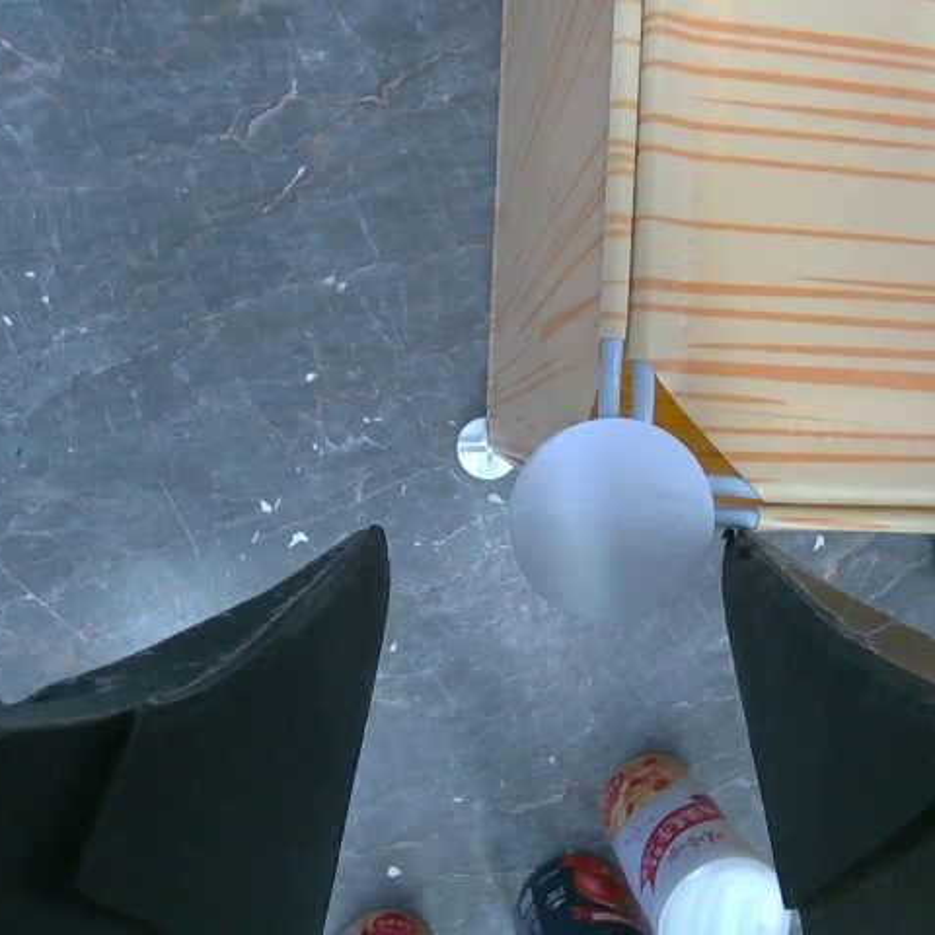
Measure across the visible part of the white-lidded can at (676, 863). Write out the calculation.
Real span ≈ 6.0 cm
Edge pixels: (631, 888), (736, 832)
Span in pixels = √((736 − 631)² + (888 − 832)²) = 119 px
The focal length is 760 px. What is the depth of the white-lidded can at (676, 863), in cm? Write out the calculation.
Distance = focal length × real span / span in pixels = 760 × 6.0 / 119 = 38.3 cm
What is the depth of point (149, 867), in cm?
6.6
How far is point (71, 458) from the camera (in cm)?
39.8
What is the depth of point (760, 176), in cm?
13.7
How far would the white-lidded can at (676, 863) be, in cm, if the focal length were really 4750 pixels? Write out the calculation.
Distance = focal length × real span / span in pixels = 4750 × 6.0 / 119 = 239.5 cm
